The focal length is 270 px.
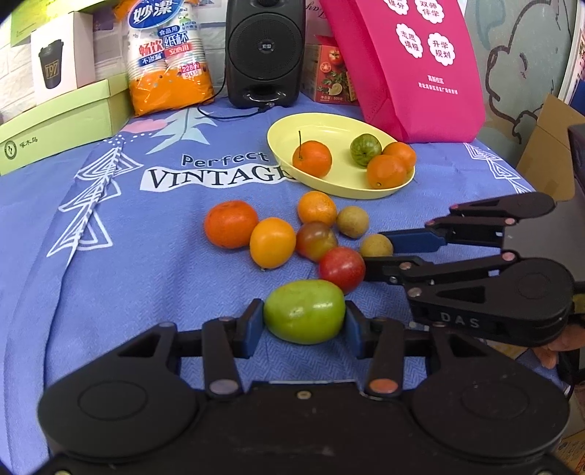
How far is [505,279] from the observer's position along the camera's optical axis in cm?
10.3

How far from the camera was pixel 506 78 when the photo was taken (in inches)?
23.91

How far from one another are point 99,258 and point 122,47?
44.4 centimetres

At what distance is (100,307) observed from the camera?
0.479 ft

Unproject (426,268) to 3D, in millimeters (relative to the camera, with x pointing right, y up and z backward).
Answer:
(69, -15, -139)

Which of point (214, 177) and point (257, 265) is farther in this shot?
point (214, 177)

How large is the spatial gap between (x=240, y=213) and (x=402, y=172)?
0.576 feet

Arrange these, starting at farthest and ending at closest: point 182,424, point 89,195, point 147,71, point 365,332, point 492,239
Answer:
1. point 147,71
2. point 89,195
3. point 492,239
4. point 365,332
5. point 182,424

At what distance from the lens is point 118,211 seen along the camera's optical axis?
0.213 meters

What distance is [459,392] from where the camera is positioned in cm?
5.1

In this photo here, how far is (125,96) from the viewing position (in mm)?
338

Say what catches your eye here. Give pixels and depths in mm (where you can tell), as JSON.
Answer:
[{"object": "green box", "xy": [55, 124]}, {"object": "black speaker", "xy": [263, 51], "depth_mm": 348}, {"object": "green fruit", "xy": [305, 311], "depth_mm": 132}, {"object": "pink bag", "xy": [420, 69], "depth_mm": 364}, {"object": "blue printed cloth", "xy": [121, 278], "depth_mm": 166}]

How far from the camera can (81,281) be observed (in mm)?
156

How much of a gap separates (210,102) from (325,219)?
0.351m

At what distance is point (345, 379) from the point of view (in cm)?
13.7

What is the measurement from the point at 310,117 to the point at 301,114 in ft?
0.052

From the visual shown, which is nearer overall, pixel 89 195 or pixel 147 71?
pixel 89 195

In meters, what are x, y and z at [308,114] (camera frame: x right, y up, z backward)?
(0.009, 0.179, -0.358)
